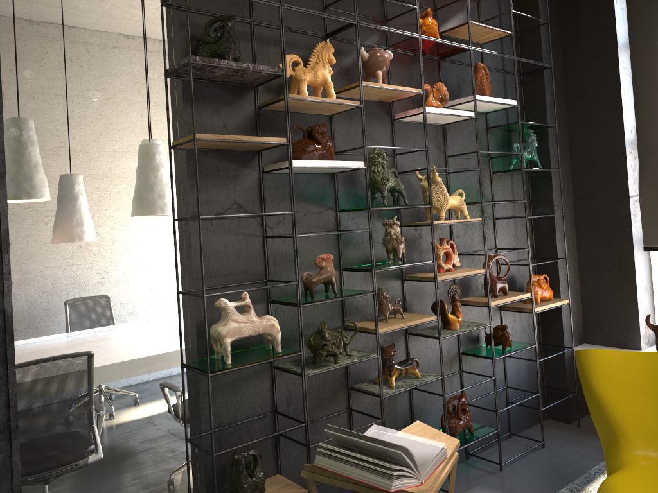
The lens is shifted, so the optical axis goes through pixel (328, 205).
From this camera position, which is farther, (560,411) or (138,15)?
(560,411)

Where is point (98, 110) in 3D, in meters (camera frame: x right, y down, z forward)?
(-1.02, -0.42, 2.52)

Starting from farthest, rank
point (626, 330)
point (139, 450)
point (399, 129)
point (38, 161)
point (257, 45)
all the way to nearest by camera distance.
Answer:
point (626, 330), point (399, 129), point (257, 45), point (139, 450), point (38, 161)

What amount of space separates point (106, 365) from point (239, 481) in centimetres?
78

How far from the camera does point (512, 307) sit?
412 cm

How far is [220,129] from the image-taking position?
282 cm

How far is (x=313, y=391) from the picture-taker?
3077 millimetres

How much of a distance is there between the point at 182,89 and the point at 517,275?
2.90m

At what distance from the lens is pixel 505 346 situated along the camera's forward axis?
3.83m

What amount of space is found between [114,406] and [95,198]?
914 mm

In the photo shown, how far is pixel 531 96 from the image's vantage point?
4500mm

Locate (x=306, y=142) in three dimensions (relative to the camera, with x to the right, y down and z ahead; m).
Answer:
(-0.12, -0.32, 2.91)

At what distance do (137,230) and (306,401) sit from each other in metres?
1.13

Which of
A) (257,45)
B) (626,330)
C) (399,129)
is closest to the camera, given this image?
(257,45)

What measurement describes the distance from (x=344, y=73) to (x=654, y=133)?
238 centimetres

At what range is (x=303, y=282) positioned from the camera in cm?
290

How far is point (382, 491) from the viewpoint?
7.56 ft

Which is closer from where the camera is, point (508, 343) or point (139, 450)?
point (139, 450)

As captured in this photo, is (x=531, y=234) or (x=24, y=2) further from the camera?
(x=531, y=234)

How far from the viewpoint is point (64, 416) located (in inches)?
92.7

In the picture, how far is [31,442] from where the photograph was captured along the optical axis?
7.46ft

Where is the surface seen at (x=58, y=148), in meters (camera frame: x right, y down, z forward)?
(-1.15, -0.24, 2.40)

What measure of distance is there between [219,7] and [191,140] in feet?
2.70
